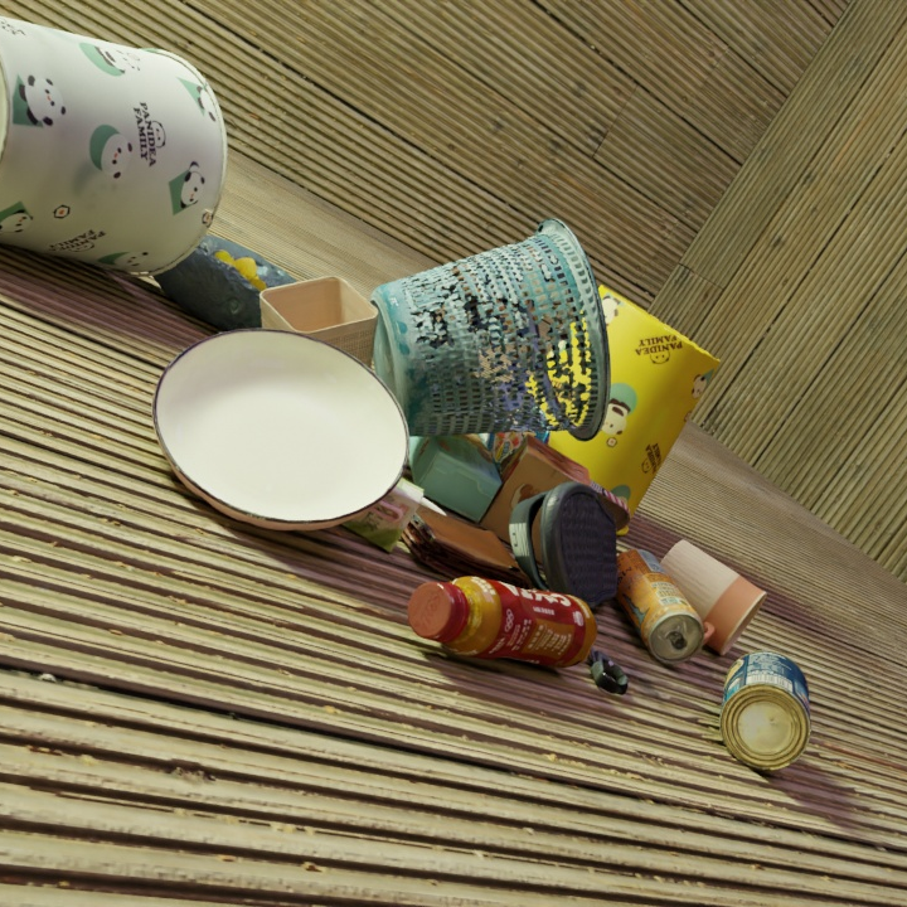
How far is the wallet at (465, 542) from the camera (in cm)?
100.8
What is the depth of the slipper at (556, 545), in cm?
105.8
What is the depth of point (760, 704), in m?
0.971
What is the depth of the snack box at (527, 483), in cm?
118.7
